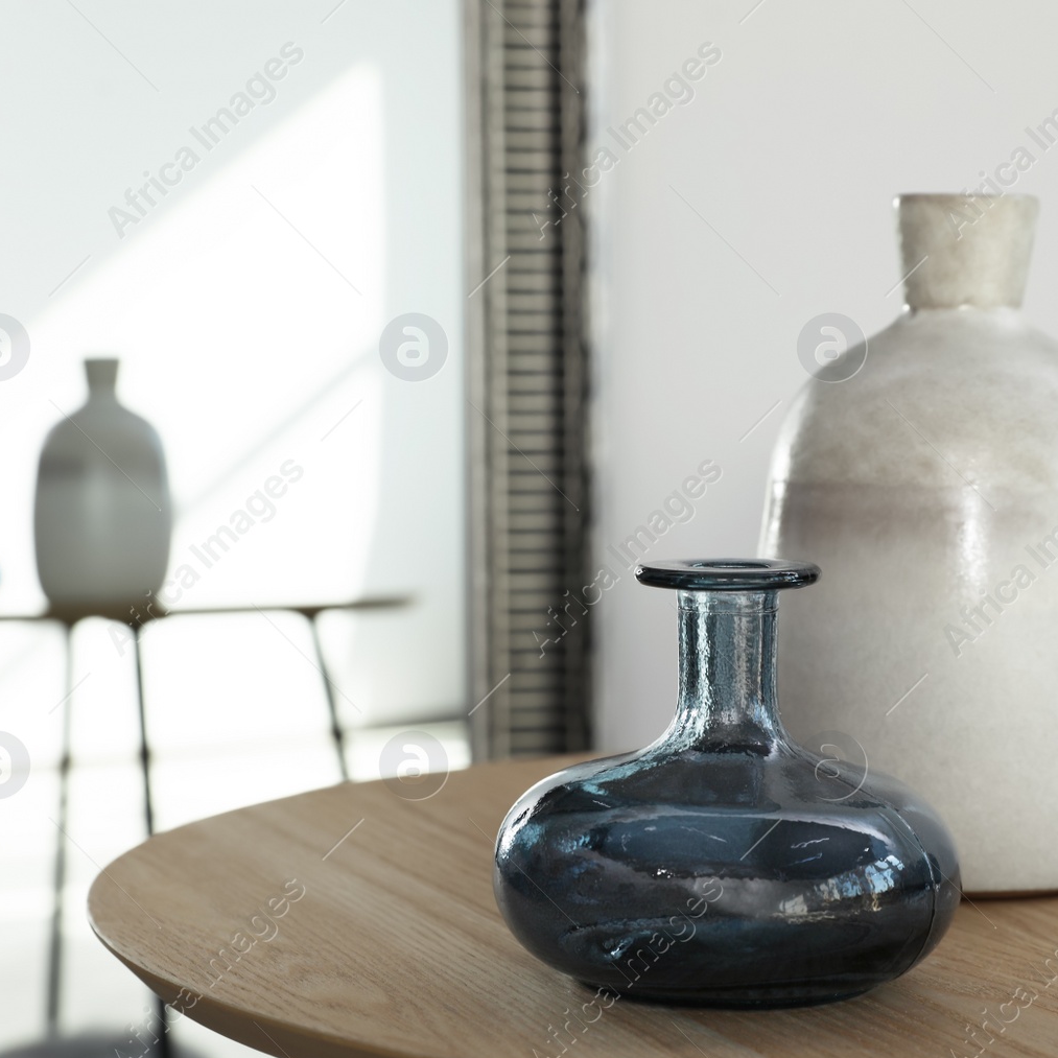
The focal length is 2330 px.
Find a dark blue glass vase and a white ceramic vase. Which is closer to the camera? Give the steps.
Dark blue glass vase: pixel (726, 836), depth: about 82.7 cm
White ceramic vase: pixel (977, 565), depth: about 97.5 cm
Comparison: 82.7 < 97.5
Closer to the camera: dark blue glass vase
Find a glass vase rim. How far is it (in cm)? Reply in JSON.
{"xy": [728, 573], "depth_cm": 85.1}
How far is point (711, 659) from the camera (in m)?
0.872
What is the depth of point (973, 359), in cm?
100.5
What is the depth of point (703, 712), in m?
0.872
